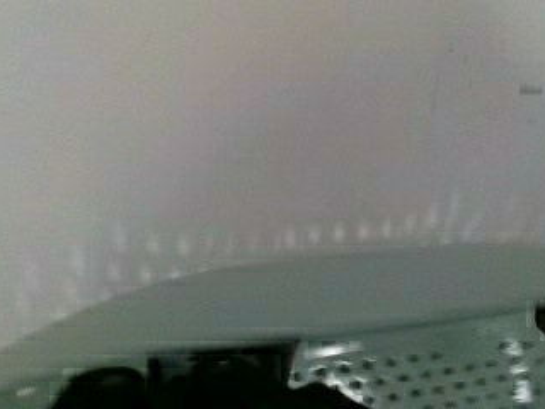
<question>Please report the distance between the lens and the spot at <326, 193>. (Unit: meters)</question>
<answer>The camera is 0.208 meters from the spot at <326, 193>.</answer>
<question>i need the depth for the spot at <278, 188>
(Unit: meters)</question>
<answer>Depth: 0.207 meters.</answer>
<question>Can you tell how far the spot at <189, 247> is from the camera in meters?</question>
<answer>Maybe 0.210 meters.</answer>
